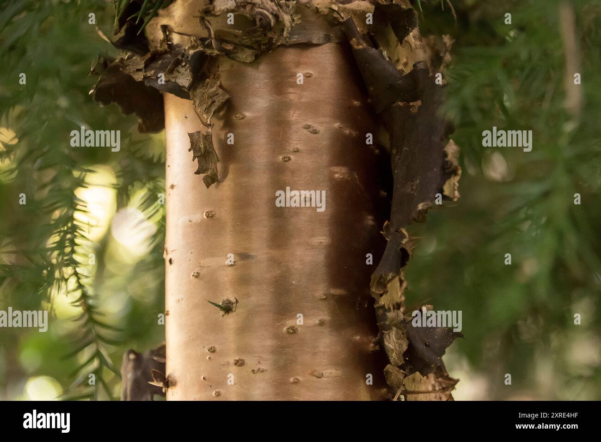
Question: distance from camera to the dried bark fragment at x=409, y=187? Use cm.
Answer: Approx. 47.3 centimeters.

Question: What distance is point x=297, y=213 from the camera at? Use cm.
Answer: Approx. 47.7 centimeters.

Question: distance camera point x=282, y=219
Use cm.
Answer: Approx. 47.7 centimeters.

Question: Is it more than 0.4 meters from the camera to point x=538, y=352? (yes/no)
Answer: Yes.

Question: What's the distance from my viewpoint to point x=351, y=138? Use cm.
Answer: Approx. 49.5 centimeters.

